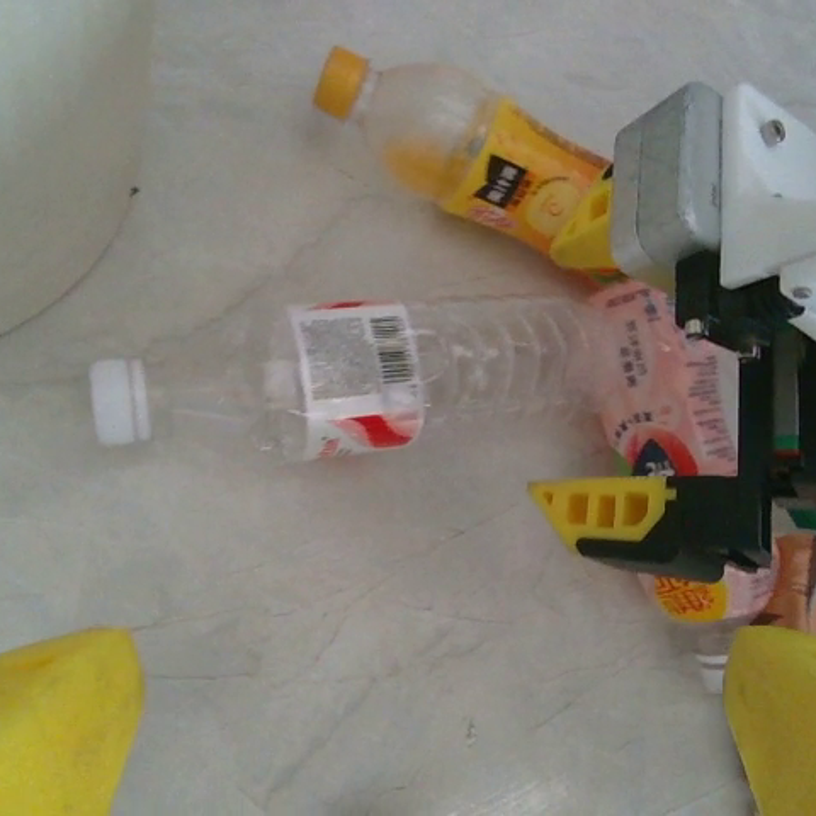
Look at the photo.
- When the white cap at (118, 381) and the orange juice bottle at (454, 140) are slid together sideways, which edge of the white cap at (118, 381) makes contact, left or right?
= right
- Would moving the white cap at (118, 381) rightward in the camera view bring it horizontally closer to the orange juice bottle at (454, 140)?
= yes
